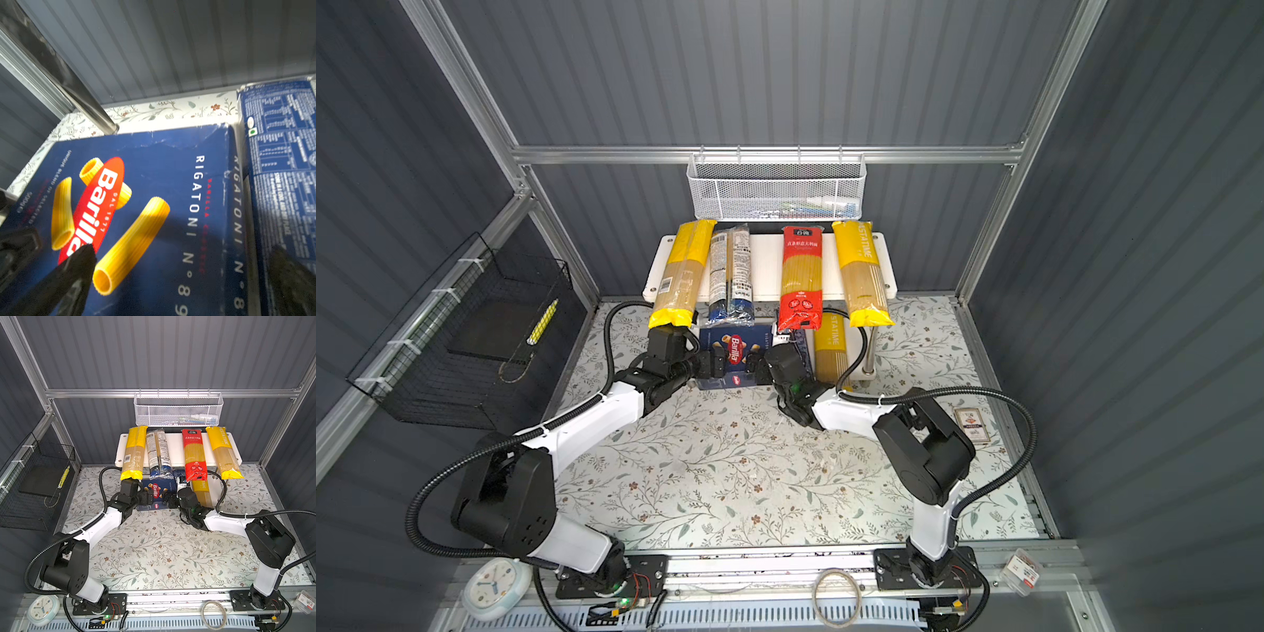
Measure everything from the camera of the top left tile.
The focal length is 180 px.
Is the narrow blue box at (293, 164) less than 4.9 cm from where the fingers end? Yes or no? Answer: no
